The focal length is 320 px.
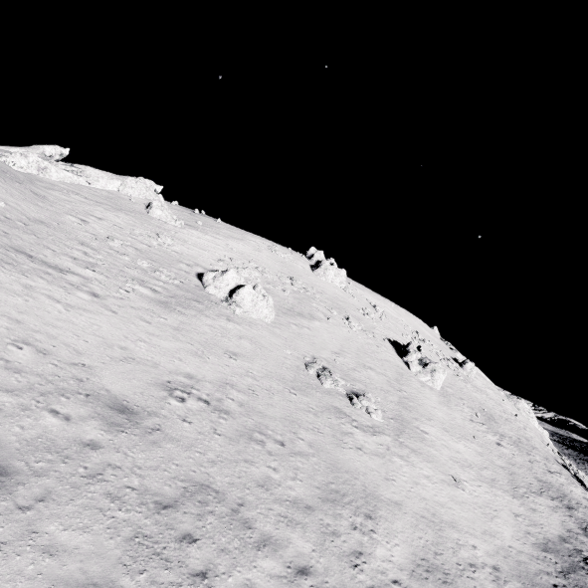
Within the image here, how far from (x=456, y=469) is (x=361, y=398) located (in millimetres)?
8156

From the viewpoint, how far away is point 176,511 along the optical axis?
9.69m

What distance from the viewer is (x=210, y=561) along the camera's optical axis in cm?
888

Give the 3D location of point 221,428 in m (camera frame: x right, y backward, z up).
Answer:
(-3.18, -14.02, -5.90)

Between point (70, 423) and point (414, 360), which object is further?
point (414, 360)

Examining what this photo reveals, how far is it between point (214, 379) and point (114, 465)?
7.25 metres

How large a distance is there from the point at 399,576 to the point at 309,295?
105 ft

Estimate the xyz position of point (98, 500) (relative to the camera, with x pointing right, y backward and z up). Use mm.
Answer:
(-5380, -8852, -5694)

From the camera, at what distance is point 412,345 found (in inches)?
1619

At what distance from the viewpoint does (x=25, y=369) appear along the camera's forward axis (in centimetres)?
1161

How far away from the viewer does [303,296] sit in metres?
40.4

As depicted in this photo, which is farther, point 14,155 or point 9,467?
point 14,155

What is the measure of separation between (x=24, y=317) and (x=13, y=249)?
743 cm

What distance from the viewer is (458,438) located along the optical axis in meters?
28.1

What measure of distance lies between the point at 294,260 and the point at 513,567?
43.5 meters

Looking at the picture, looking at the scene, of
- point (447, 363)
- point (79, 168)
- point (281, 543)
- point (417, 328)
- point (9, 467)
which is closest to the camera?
point (9, 467)

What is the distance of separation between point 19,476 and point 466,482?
2449cm

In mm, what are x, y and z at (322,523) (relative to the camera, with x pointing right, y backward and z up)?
(1111, -12161, -8796)

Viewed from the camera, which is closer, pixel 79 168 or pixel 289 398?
pixel 289 398

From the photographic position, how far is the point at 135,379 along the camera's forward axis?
14.1 m

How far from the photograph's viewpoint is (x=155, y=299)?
869 inches

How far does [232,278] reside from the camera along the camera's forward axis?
28429 mm

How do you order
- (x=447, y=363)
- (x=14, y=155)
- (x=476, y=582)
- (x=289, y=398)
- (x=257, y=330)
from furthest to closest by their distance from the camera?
(x=447, y=363) > (x=14, y=155) > (x=257, y=330) > (x=289, y=398) > (x=476, y=582)
